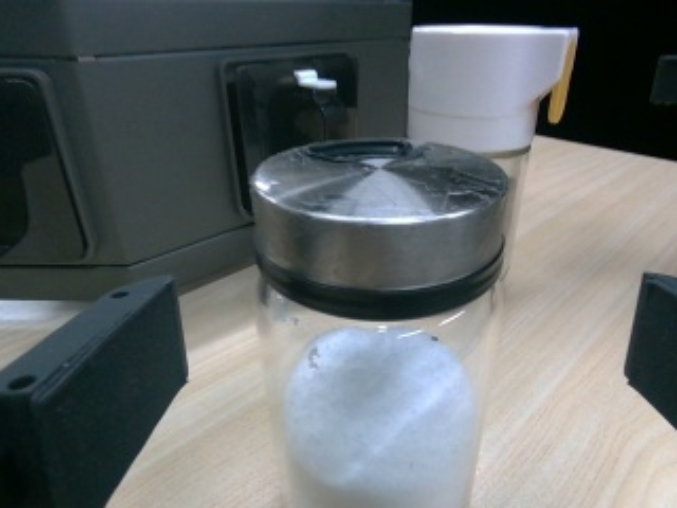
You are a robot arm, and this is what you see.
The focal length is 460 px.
How far is pixel [312, 111] from me, looking through this camera? (in cm) Format: JSON

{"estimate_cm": 18.4}

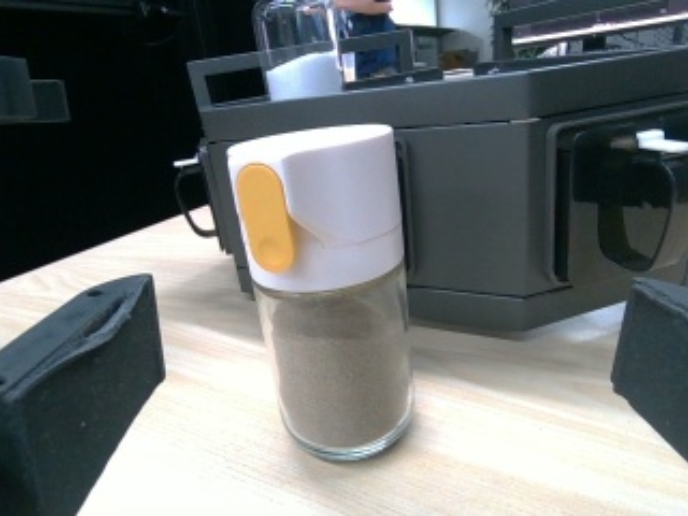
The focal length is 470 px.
How far is pixel [48, 201] from me, looking through this camera? (in cm) Format: JSON

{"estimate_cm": 134.3}

